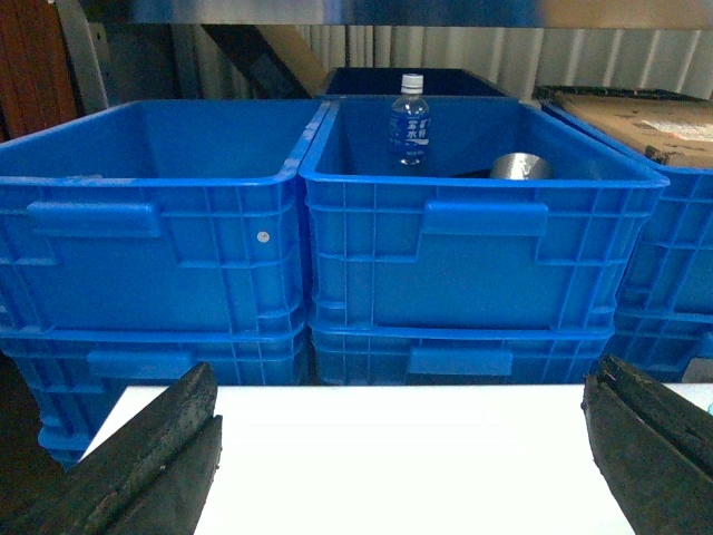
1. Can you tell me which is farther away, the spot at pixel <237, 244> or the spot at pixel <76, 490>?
The spot at pixel <237, 244>
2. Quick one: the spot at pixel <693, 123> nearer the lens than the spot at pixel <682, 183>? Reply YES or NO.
NO
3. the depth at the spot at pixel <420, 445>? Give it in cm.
Approx. 38.7 cm
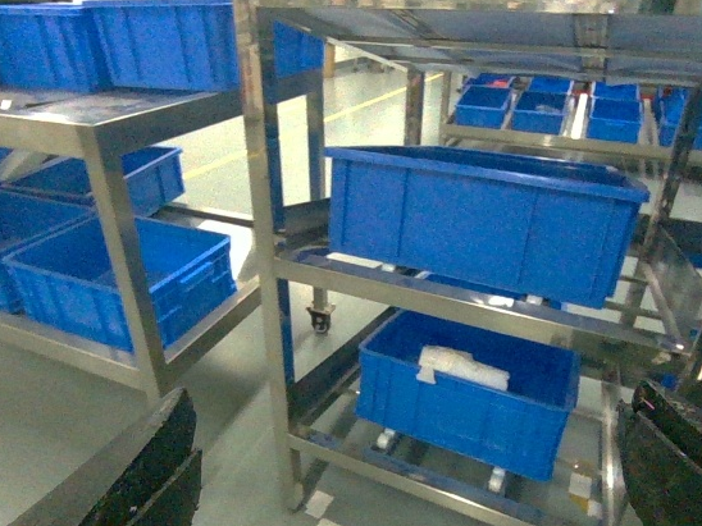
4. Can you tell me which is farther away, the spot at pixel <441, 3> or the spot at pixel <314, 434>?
The spot at pixel <314, 434>
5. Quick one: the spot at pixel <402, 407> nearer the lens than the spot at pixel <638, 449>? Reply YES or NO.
NO
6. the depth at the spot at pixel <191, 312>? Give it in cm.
Approx. 117.3 cm
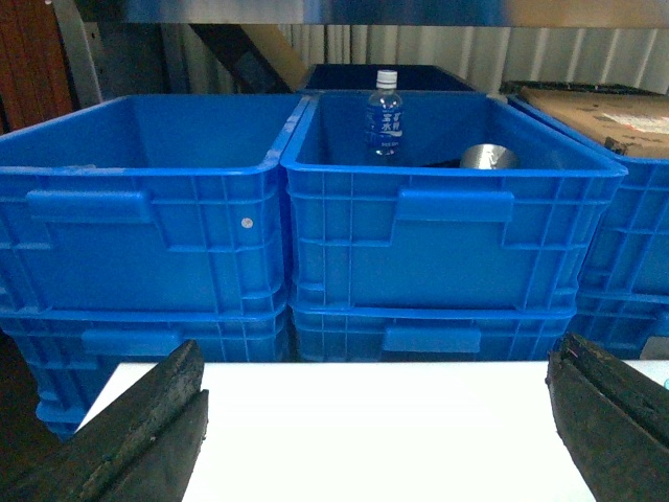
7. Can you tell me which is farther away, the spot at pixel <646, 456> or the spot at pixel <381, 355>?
The spot at pixel <381, 355>
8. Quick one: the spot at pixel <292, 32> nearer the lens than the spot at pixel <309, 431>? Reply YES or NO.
NO
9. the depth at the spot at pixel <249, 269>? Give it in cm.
Approx. 39.9 cm
